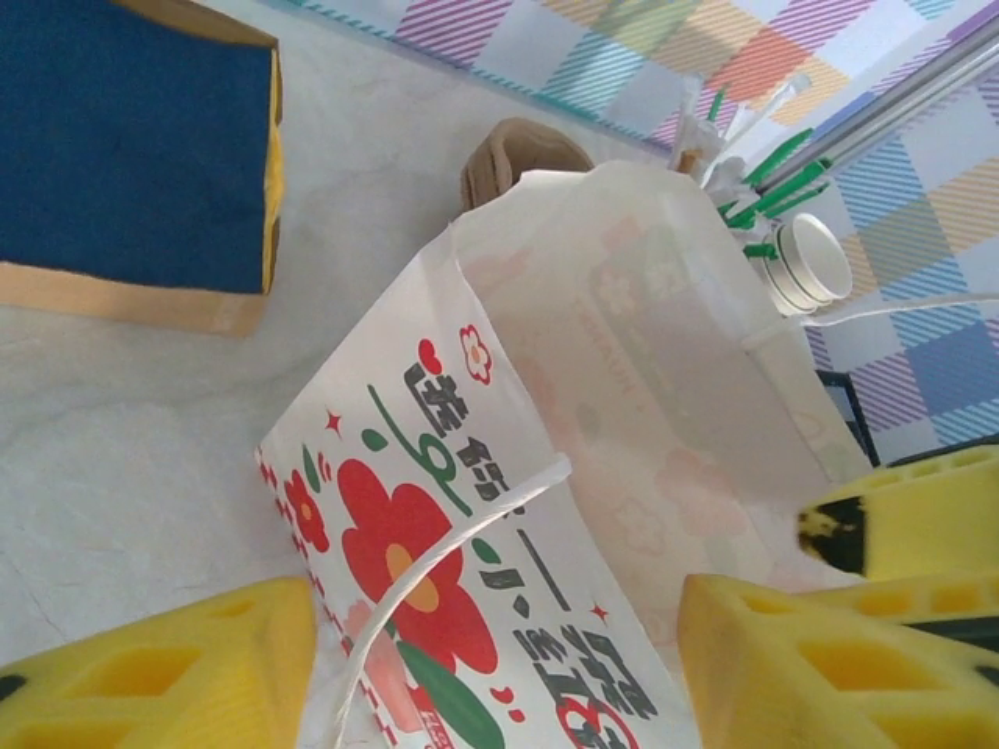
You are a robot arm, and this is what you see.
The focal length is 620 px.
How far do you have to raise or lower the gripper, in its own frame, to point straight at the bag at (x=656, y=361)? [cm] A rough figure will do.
4 down
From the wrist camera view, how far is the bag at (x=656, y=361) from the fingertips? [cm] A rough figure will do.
19
